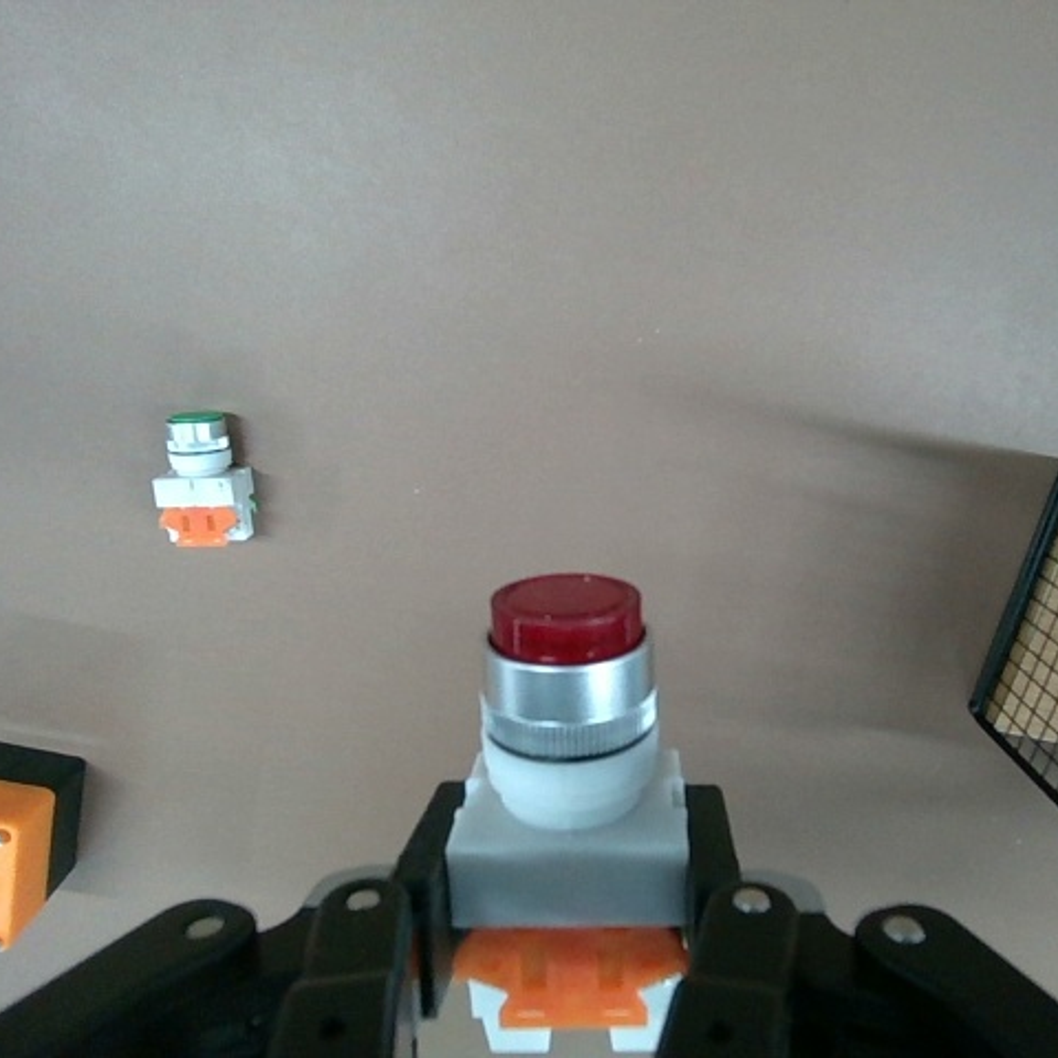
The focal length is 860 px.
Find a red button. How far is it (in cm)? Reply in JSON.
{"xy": [558, 618], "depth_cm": 12.3}
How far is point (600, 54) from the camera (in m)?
0.391
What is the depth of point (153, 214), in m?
0.396
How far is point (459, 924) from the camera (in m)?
0.131
